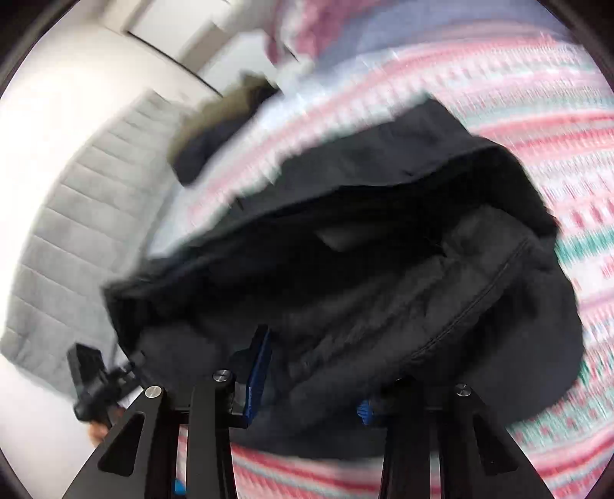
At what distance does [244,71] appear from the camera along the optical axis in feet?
4.56

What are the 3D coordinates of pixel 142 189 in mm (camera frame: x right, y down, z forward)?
(-764, -355, 867)

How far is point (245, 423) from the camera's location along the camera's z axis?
2.48 inches

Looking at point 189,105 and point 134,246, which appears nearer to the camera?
point 134,246

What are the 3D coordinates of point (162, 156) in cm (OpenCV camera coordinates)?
(-74.8, -57.0, 97.1)

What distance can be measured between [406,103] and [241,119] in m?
0.63

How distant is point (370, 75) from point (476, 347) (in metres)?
0.50

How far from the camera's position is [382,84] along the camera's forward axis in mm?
314

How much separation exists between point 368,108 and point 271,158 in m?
0.22

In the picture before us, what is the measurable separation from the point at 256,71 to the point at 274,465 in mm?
2176

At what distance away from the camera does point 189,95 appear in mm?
1300

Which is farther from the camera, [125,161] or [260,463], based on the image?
[125,161]

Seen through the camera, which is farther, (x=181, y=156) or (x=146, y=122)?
(x=146, y=122)

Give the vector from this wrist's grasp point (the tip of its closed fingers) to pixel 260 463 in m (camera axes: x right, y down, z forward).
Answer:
(-0.046, 0.158, 0.039)

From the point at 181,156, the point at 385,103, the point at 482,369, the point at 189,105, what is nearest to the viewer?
the point at 482,369

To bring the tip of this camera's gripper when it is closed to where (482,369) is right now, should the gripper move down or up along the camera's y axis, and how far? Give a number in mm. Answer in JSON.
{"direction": "down", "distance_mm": 28}

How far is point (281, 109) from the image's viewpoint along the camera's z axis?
22.09 inches

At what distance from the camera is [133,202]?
825 mm

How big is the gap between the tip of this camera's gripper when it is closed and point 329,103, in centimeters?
45.9

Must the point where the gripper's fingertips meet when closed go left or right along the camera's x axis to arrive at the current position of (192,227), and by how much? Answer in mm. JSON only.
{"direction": "left", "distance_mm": 312}

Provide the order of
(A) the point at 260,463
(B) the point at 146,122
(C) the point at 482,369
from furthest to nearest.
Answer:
1. (B) the point at 146,122
2. (A) the point at 260,463
3. (C) the point at 482,369

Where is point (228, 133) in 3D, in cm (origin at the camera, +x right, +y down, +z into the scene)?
(-27.5, -46.8, 71.3)

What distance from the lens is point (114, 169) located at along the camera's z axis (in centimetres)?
77.2

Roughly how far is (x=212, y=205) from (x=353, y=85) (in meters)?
0.44

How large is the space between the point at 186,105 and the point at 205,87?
0.53 meters

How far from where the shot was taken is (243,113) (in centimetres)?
67.5

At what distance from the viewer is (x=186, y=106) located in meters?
1.14
